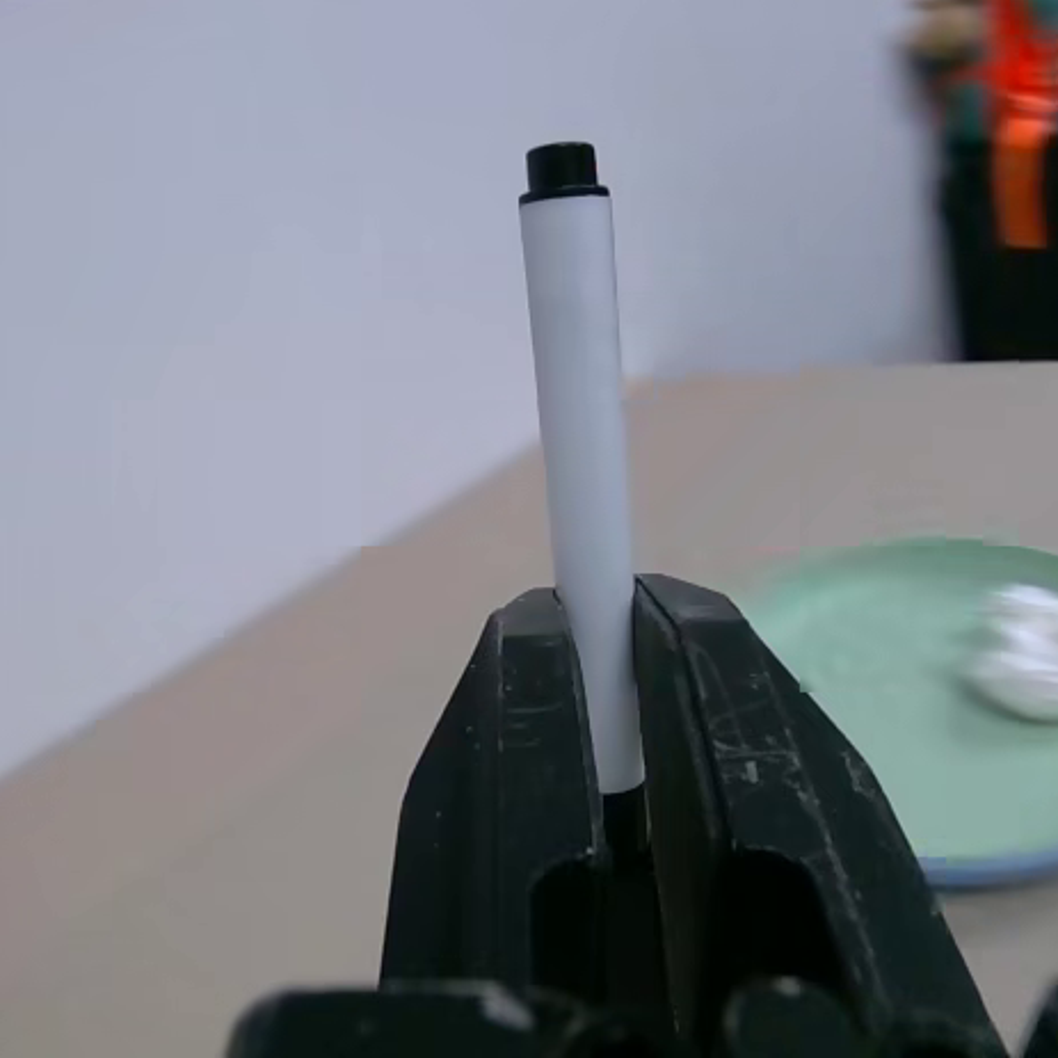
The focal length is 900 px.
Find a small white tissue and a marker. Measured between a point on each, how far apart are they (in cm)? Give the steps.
Small white tissue: at (1043, 659), depth ≈ 35.4 cm
Marker: at (565, 211), depth ≈ 8.4 cm
Difference in the image plane ≈ 22.5 cm
Depth difference = 35.4 - 8.4 = 27.0 cm
Distance = √(difference in the image plane² + depth difference²) = √(22.5² + 27.0²) = 35.1 cm
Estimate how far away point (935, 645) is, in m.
0.38
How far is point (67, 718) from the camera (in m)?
0.58
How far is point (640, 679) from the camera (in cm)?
8.6
